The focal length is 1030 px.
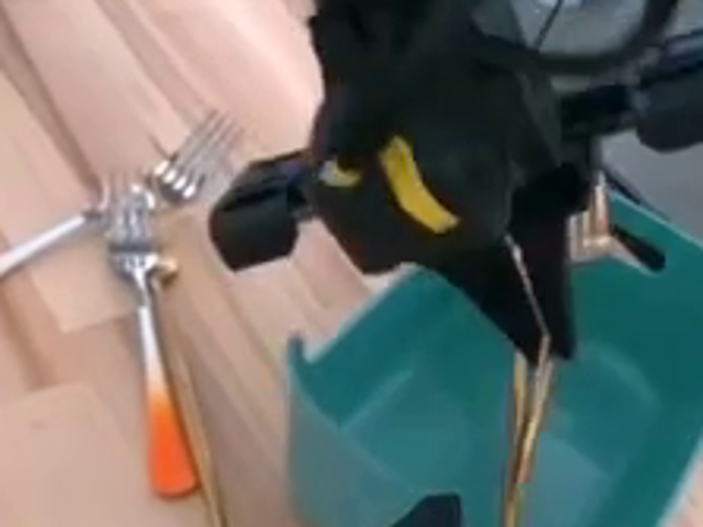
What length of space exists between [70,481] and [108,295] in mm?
102

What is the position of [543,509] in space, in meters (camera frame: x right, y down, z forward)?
(0.083, 0.106, 0.429)

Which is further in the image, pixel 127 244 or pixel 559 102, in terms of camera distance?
pixel 127 244

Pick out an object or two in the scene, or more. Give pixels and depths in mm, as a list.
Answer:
- thin gold utensil [531, 427]: 415 mm

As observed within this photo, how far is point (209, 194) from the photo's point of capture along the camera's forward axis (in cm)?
54.5

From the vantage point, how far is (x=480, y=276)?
0.35m

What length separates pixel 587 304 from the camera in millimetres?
490

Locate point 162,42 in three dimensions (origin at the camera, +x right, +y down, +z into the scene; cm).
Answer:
(-10.5, -12.7, 63.6)

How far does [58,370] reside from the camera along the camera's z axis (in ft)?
1.47

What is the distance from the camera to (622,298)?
1.579ft

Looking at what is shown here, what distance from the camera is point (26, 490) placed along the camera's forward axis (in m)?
0.40

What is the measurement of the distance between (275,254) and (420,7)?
10.3 centimetres

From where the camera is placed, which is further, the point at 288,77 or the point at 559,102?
the point at 288,77

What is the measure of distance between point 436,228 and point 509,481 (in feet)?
0.57

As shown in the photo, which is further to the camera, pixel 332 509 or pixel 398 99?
pixel 332 509

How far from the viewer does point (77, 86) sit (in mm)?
590

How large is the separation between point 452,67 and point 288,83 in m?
0.36

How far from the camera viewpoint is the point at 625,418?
46.9 centimetres
